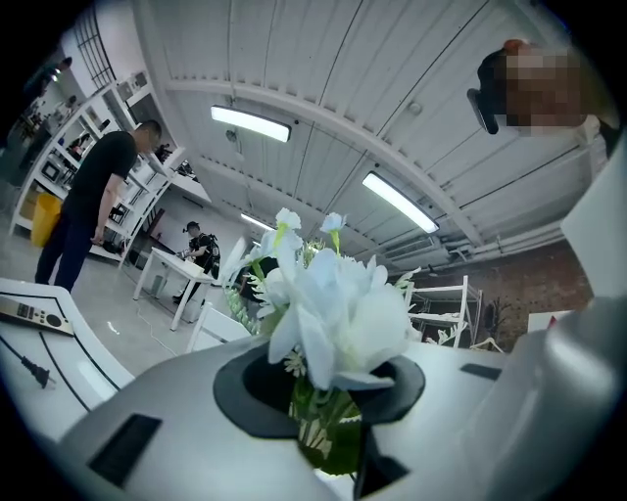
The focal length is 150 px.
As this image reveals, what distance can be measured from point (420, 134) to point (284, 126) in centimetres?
142.4

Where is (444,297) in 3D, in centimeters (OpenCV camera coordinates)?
(214.1, 74.4, 194.0)

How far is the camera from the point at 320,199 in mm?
2749

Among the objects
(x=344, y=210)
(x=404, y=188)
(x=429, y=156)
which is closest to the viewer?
(x=429, y=156)

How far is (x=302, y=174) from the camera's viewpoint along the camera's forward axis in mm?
2341

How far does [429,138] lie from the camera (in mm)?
1052

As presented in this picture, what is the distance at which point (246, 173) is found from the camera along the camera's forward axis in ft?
9.238

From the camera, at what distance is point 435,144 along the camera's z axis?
1.068m

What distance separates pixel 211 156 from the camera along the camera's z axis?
8.391 ft

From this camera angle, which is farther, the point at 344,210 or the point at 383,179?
the point at 344,210

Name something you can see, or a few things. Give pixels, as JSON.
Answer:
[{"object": "green stems", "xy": [328, 432]}]

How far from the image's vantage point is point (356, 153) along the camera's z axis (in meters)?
1.631

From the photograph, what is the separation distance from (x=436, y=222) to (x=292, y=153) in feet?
7.468

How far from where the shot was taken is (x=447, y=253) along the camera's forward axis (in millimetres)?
2028

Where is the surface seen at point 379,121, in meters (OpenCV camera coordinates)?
(0.665, -1.373, 1.157)

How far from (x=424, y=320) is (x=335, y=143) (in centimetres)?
296.1

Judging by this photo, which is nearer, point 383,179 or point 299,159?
point 383,179

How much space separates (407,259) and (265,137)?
3430 millimetres
